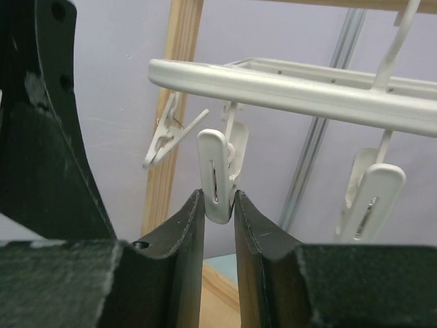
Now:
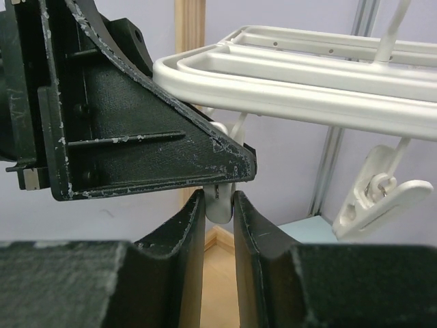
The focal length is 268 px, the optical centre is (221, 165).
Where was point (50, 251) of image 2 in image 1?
on the gripper
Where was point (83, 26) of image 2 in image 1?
moved
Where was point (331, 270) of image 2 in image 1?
on the gripper
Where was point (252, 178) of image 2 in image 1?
moved
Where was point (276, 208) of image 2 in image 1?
hidden
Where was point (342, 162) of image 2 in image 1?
[310, 193]
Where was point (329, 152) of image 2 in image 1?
[298, 182]
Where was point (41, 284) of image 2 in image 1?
on the gripper
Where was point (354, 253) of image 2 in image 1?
on the gripper
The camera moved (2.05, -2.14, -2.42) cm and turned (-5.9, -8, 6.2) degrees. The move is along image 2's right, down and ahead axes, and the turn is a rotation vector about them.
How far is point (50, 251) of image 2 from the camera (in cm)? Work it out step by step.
Match in image 1: it moves with the camera, so can't triangulate
Estimated depth ≈ 3.4 cm
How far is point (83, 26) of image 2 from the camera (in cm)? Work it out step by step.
Match in image 1: it moved, so can't triangulate
Estimated depth ≈ 10.9 cm
